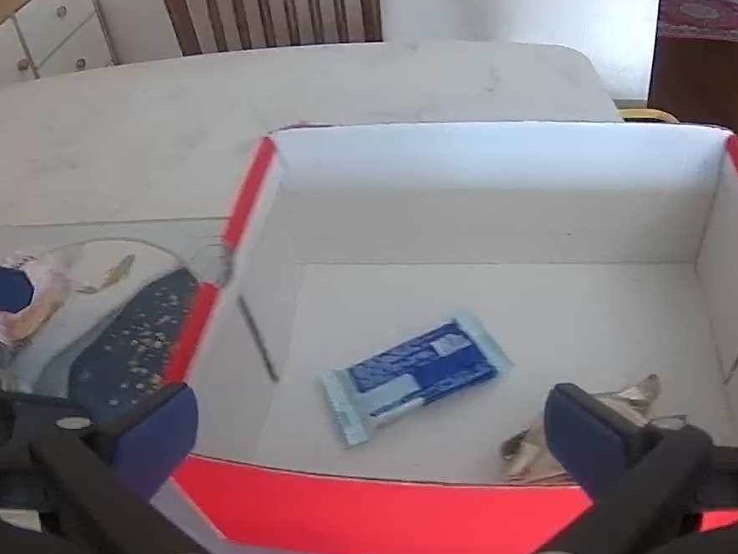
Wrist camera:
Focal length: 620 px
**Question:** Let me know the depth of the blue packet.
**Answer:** 348 millimetres.

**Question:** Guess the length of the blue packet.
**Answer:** 100 millimetres.

